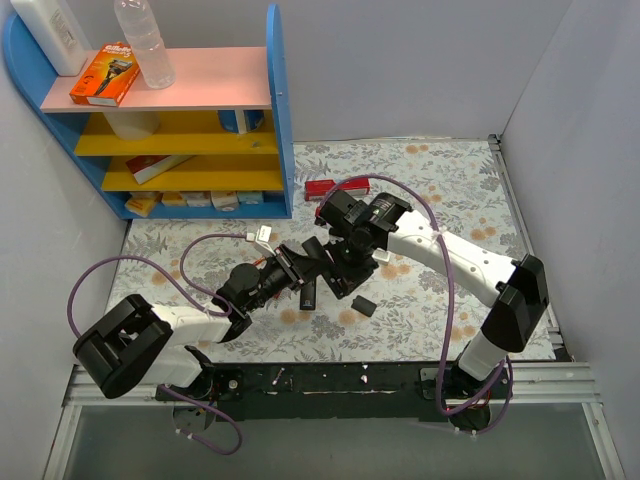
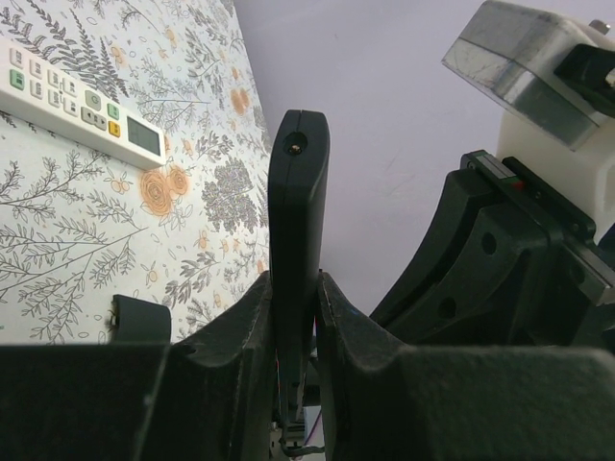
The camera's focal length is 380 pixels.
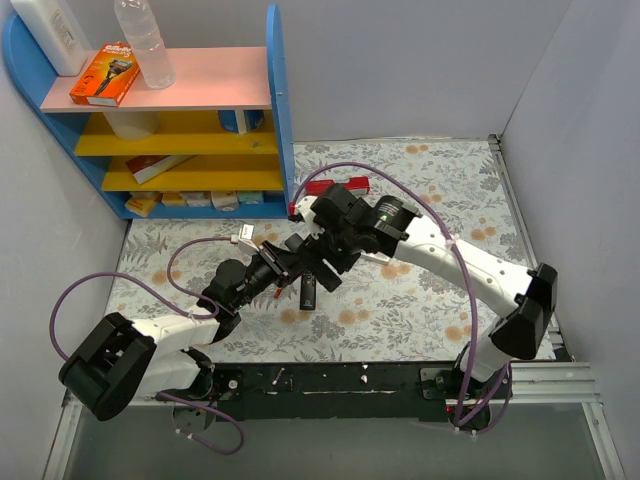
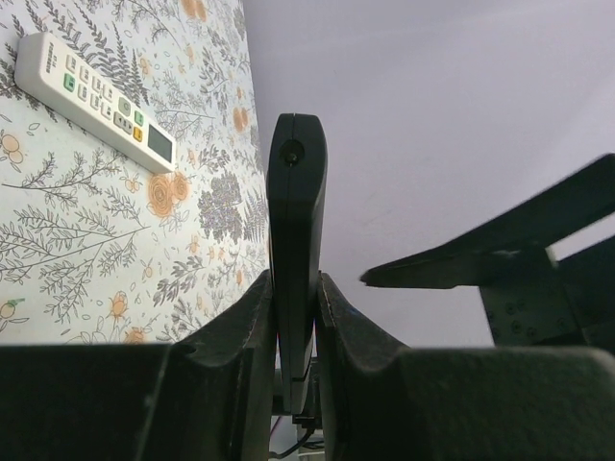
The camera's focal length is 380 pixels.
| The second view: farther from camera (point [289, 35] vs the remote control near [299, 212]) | point [289, 35] |
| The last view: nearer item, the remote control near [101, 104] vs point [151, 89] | the remote control near [101, 104] |
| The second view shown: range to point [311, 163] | 0.082 m |
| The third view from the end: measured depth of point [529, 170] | 0.144 m |
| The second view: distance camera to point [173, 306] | 0.324 m |
